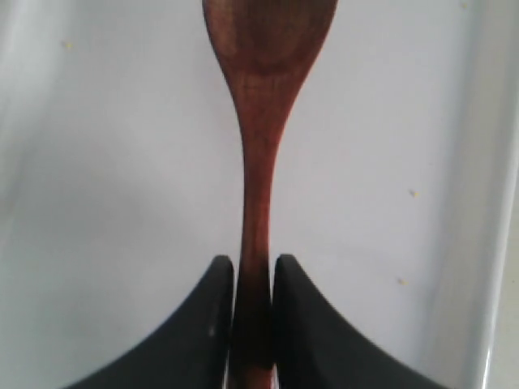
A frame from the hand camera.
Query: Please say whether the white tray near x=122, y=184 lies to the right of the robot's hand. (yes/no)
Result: no
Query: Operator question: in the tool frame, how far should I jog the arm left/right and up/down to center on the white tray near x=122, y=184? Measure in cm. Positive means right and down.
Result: -4.6, -2.1
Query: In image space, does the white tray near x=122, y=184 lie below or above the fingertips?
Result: above
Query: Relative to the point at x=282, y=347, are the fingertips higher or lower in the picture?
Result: higher
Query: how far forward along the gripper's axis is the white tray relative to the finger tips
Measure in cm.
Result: 2.8
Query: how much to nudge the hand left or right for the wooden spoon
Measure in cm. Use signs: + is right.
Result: 0.3
